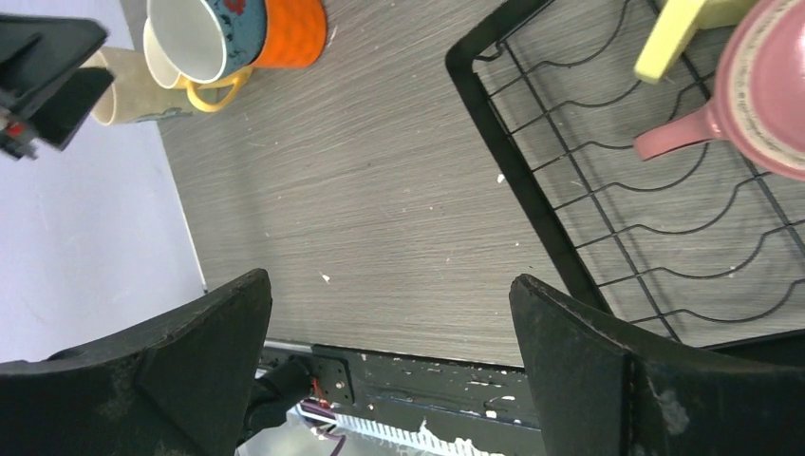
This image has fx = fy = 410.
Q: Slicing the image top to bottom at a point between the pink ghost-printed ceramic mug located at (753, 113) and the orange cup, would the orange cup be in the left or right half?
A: left
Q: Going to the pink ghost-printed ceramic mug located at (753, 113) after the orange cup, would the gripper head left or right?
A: right
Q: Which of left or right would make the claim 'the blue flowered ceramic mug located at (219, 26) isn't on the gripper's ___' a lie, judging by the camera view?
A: left
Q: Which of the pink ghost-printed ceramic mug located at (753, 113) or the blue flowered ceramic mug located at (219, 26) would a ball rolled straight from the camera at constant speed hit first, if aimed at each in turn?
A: the pink ghost-printed ceramic mug
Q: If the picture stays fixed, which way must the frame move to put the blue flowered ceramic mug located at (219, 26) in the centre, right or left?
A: left
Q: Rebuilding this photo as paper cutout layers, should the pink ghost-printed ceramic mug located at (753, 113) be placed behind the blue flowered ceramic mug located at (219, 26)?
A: no
